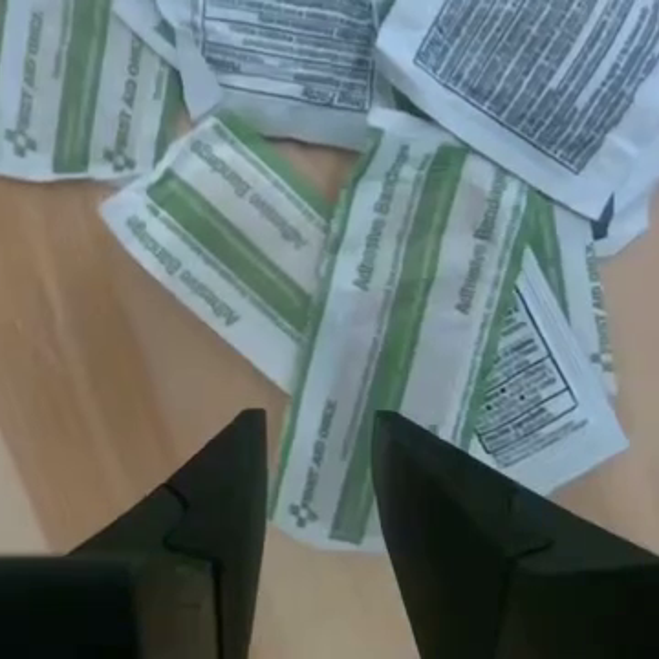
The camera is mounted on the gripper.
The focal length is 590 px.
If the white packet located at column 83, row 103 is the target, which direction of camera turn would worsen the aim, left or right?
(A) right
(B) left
(A) right
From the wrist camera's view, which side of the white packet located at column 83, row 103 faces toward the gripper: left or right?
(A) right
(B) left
(A) right
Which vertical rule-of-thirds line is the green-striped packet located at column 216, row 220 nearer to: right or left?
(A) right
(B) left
(B) left
